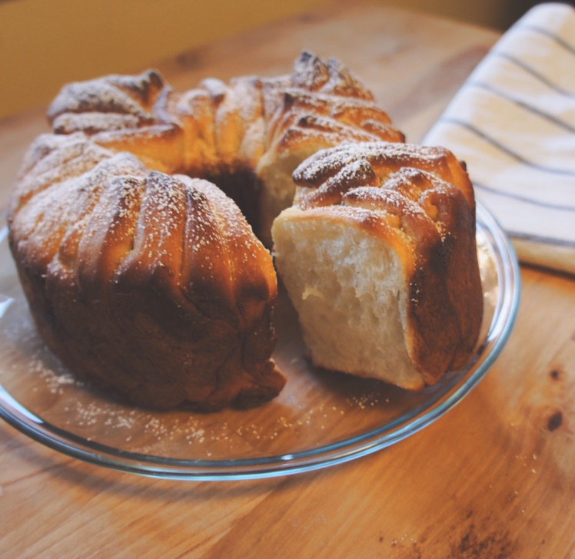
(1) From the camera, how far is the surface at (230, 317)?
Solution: roughly 51.1 centimetres
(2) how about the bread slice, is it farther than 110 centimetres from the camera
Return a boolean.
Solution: false
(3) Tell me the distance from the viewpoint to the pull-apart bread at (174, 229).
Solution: roughly 50.7 centimetres
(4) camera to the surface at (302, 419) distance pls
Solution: roughly 53.5 centimetres
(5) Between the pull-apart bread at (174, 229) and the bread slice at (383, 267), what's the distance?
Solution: roughly 10.8 centimetres
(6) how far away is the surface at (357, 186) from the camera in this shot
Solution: roughly 52.7 centimetres
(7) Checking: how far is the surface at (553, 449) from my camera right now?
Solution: roughly 52.7 centimetres
